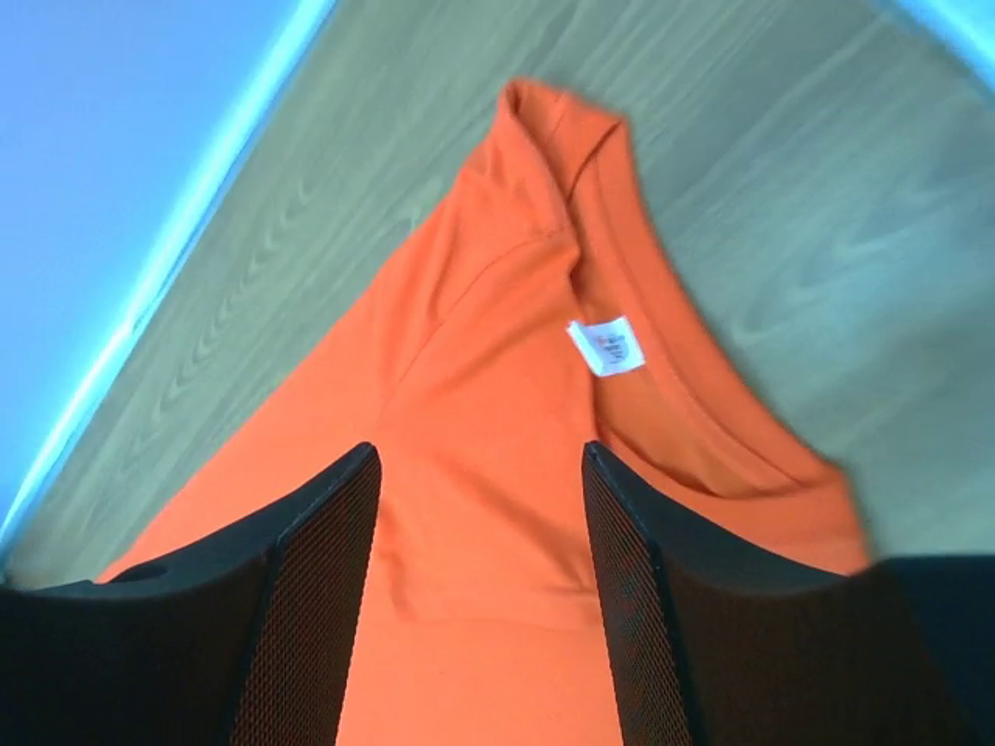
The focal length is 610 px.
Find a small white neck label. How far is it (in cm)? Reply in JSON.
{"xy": [610, 348], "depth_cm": 26.6}
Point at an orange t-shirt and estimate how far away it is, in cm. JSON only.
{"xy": [454, 366], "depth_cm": 31.0}
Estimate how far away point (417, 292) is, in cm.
32.3
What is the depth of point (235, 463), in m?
0.439
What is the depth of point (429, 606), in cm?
33.8
